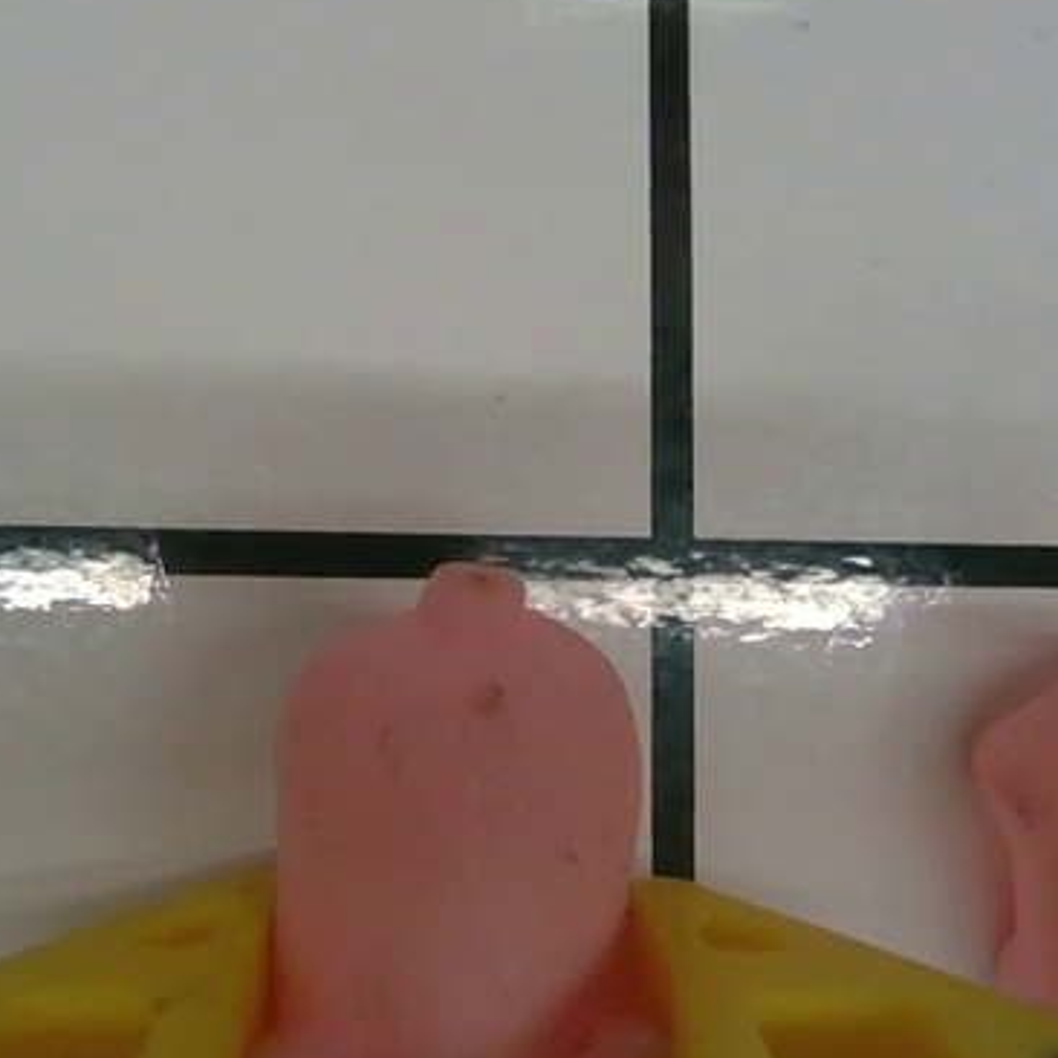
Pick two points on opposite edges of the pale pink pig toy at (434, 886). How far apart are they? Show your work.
Actual size: about 2.6 cm
Endpoints: (278, 870), (626, 906)
Apparent size = sqrt((626 - 278)^2 + (906 - 870)^2) = 350 px
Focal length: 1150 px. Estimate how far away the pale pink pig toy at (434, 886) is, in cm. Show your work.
Depth = focal length * actual size / apparent size = 1150 * 2.6 / 350 = 8.5 cm
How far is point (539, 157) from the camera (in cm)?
10.5
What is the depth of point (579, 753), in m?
0.088
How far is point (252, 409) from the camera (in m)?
0.100
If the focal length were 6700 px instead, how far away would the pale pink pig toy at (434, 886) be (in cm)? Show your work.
Depth = focal length * actual size / apparent size = 6700 * 2.6 / 350 = 49.8 cm
